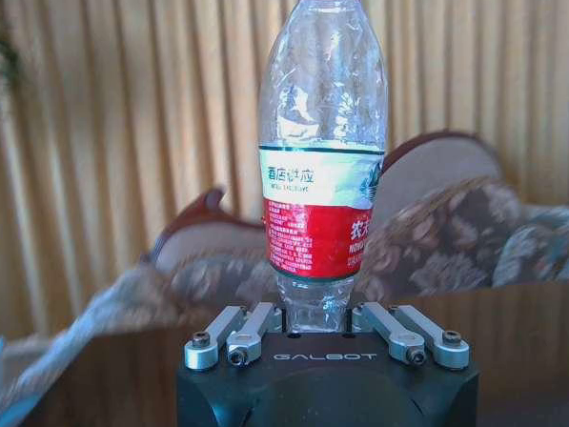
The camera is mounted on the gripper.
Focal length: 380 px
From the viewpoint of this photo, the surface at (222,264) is 1.4m away.
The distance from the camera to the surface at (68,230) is 2.1m.
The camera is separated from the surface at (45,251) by 2.1m.
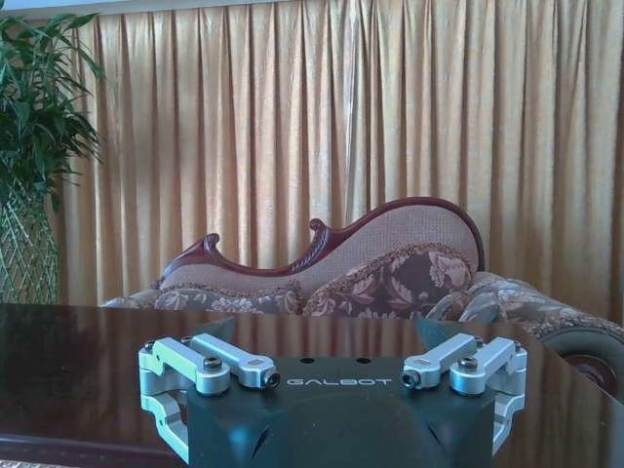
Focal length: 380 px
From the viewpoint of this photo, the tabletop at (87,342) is 0.6m away.
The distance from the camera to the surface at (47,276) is 2.1m.
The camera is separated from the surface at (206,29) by 2.5m.
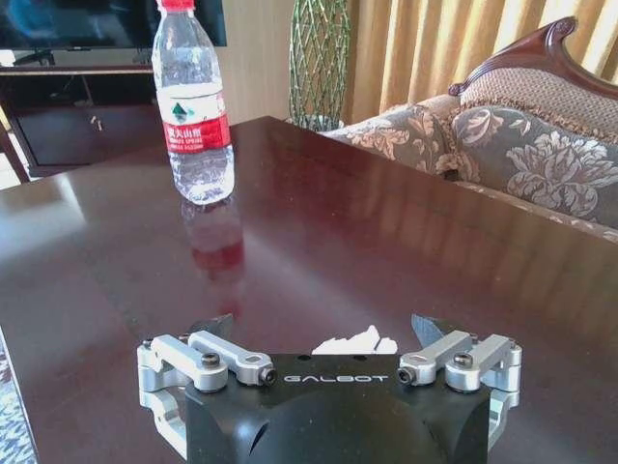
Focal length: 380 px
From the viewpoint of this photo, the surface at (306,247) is 0.4m away.
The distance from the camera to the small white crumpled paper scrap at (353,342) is 0.3m.
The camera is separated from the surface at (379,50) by 2.3m.
